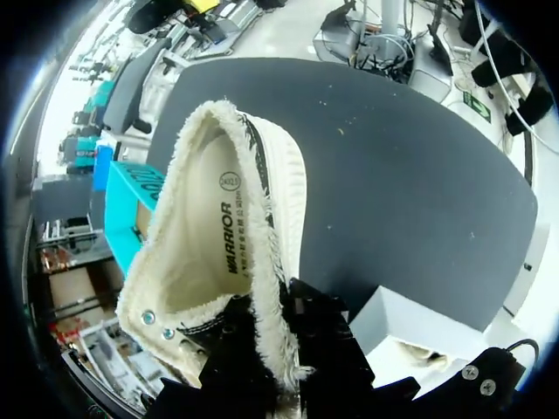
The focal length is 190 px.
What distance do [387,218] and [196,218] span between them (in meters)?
0.279

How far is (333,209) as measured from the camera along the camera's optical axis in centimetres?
30.7

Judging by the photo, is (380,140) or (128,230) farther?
(128,230)

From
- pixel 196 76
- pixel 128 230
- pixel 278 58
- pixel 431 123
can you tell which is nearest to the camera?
pixel 431 123

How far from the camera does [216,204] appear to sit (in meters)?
0.113

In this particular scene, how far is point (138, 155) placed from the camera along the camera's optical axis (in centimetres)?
97.9

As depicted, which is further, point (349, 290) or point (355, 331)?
point (349, 290)

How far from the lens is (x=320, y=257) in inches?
12.65

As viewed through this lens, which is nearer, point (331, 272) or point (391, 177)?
point (391, 177)

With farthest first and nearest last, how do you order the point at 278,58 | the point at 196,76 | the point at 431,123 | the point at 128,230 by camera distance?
the point at 128,230 → the point at 196,76 → the point at 278,58 → the point at 431,123

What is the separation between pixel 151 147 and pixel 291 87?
20.83 inches

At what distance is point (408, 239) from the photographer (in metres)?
0.261

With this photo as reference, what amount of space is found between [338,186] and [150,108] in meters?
1.291

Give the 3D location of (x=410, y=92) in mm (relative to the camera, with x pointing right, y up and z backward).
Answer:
(239, 232, -228)

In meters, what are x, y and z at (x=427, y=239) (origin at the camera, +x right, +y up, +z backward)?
(0.247, -0.042, -0.246)

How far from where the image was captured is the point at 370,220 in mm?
284

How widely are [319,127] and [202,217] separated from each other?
0.273m

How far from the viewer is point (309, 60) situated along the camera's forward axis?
0.956 feet

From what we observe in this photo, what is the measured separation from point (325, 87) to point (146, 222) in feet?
2.225

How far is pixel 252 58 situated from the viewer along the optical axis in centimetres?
33.9

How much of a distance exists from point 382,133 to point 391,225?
157 millimetres

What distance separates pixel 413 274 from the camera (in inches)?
10.16

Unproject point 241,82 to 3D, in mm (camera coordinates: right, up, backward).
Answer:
(-103, 320, -354)
